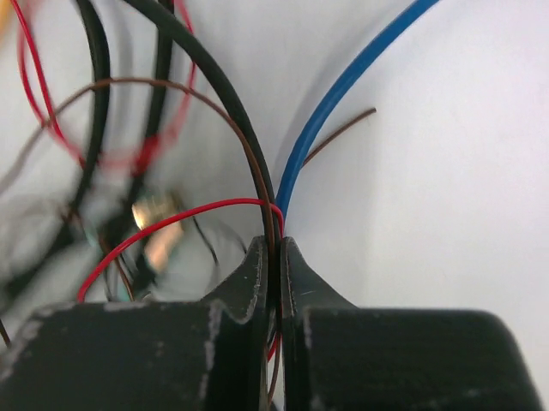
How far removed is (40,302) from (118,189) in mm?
66

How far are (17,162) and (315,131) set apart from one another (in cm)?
12.9

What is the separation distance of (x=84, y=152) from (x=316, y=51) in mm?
108

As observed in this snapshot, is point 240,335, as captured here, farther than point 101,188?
No

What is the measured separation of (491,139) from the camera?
0.497 ft

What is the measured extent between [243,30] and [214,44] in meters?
0.014

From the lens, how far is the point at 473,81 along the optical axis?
147mm

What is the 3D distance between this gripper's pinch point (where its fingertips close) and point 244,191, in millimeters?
28

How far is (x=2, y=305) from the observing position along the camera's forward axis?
5.90 inches

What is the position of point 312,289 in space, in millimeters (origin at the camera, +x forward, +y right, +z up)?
(88, 9, -22)

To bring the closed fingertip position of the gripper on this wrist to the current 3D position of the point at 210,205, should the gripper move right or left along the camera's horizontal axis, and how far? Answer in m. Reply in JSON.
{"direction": "left", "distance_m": 0.028}

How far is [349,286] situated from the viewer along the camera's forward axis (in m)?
0.161

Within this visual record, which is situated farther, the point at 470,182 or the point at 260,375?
the point at 470,182

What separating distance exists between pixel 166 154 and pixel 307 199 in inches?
2.55

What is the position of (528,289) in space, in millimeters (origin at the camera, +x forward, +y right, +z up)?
(165, 125, -41)

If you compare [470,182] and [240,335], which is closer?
[240,335]

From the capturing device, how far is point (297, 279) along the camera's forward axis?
0.313 feet

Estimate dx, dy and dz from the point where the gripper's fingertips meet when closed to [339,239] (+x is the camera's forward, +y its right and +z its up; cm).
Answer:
(0.7, 3.0, 0.2)

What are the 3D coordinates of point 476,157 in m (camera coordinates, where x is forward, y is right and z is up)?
(0.153, 0.091, 0.023)

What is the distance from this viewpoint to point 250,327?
42mm

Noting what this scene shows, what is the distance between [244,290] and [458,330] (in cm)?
6.2

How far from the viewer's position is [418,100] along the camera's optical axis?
14.7 cm

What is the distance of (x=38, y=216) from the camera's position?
14.8 cm

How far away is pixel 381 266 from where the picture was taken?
0.160m

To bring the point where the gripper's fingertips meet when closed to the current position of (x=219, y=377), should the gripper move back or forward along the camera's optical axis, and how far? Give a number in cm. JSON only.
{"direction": "back", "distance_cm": 11.2}
